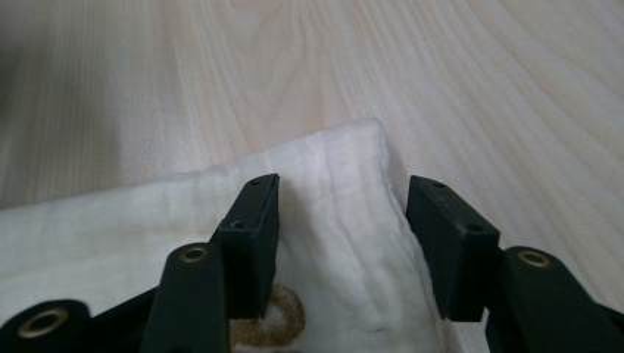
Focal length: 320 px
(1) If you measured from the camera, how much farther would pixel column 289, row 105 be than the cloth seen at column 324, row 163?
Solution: Pixel column 289, row 105 is 3.8cm farther back.
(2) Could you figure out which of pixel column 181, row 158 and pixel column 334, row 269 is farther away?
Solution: Pixel column 181, row 158 is further away.
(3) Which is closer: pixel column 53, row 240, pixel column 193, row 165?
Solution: Pixel column 53, row 240 is closer to the camera.
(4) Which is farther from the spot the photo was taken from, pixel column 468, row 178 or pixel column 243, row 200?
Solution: Pixel column 468, row 178, by depth.
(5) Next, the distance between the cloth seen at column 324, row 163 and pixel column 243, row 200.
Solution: I get 2.8cm.
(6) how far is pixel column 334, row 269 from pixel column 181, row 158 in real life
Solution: I get 7.8cm.
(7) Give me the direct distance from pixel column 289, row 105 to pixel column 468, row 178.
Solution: Estimated: 7.6cm.
